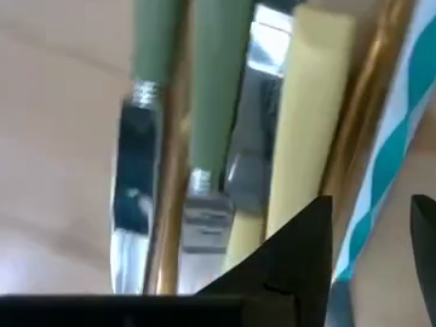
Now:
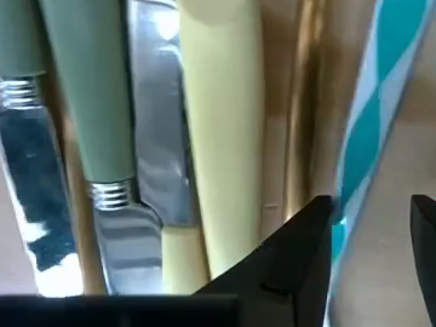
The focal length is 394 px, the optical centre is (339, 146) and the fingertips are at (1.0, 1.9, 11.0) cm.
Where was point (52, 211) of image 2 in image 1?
[141, 189]
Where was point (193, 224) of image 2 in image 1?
[260, 214]
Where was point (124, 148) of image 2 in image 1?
[221, 146]
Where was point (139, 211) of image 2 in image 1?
[218, 201]
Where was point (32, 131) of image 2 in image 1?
[145, 124]
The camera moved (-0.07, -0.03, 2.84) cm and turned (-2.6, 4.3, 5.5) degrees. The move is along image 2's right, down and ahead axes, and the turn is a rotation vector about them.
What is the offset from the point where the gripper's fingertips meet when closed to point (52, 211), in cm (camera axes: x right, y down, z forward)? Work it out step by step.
Same point in image 1: (141, 189)
Lens distortion: small
Without the rotation = (141, 189) rotated by (2.6, -4.3, -5.5) degrees = (108, 193)
Shift in x = 108 - 52 = 56 px
Pixels from centre = 108 - 339 = -231 px
Depth = (focal length * move right - pixels from centre * move ahead) / shift = (394 * (-0.07) - (-231) * 2.84) / 56 = (-27.58 - (-656.04)) / 56 = 628.46 / 56 = 11.2 cm
Right of the camera: about -8.3 cm
Down from the camera: about 1.9 cm
From the fingertips = (right, down, depth) - fingertips = (-8.3, 1.9, 11.2) - (1.0, 1.9, 11.0) = (-9.3, 0.0, 0.2) cm
Is that point where the fingertips would close? no
